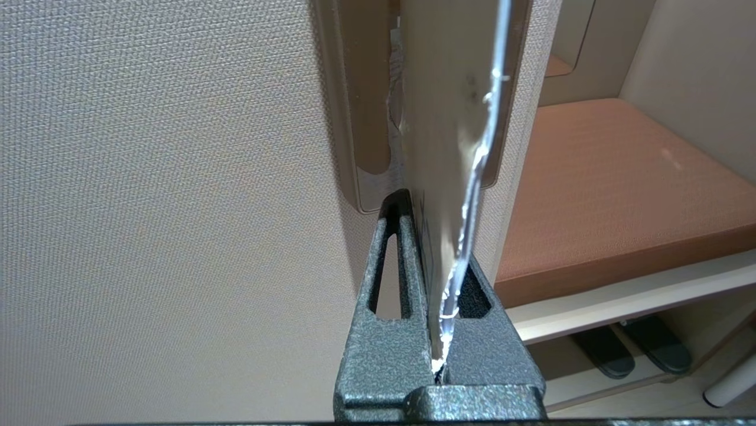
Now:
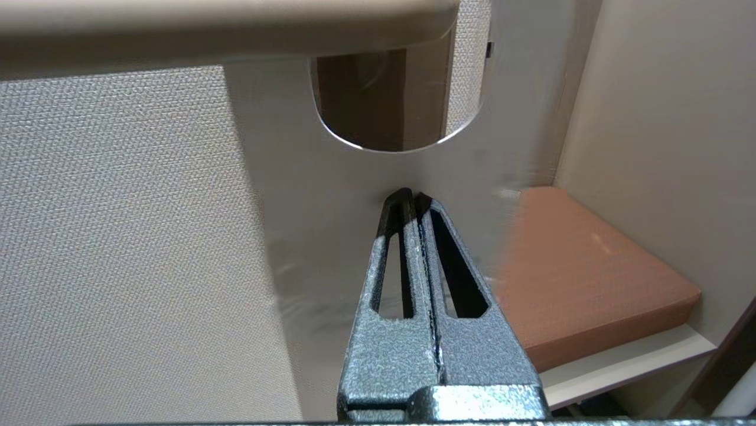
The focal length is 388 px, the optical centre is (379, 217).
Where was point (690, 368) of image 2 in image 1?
[754, 294]
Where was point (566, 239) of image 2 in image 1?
[630, 154]
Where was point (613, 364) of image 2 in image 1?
[672, 284]
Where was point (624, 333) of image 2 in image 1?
[688, 253]
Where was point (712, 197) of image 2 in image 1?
out of view
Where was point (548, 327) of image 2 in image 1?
[605, 243]
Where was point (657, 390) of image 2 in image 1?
[713, 315]
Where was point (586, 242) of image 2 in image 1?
[653, 158]
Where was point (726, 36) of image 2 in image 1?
out of view
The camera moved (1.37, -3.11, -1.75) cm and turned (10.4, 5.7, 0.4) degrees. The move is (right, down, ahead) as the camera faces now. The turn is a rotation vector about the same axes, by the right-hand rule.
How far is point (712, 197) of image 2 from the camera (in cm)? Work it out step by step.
Match in image 1: out of view, so can't triangulate
Estimated depth ≈ 66.9 cm
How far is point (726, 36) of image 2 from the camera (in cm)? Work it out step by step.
Match in image 1: out of view, so can't triangulate
Estimated depth ≈ 61.2 cm
